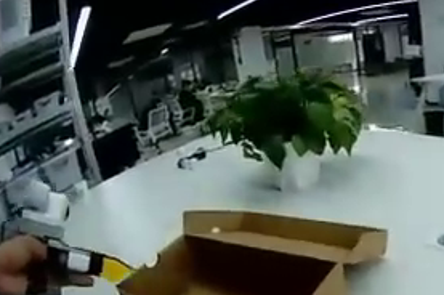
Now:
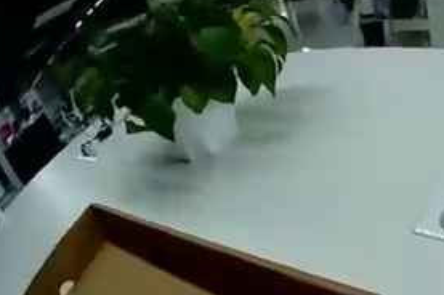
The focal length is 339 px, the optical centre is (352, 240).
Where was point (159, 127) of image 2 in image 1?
[274, 158]
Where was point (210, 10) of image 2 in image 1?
[316, 90]
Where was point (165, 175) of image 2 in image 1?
[264, 195]
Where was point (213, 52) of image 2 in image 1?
[315, 120]
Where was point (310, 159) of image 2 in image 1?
[367, 201]
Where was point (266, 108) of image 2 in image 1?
[340, 165]
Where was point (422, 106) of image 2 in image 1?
out of view
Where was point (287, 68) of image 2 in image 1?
[360, 140]
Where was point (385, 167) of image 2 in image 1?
[413, 211]
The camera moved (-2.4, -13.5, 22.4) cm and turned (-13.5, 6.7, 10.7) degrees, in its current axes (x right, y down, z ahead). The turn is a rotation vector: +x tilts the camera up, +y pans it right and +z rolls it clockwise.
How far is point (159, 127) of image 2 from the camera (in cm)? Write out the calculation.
Match in image 1: (274, 158)
Lens distortion: too large to triangulate
Depth ≈ 38.5 cm
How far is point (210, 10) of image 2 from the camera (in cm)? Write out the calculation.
Match in image 1: (316, 90)
Lens distortion: too large to triangulate
Depth ≈ 38.5 cm
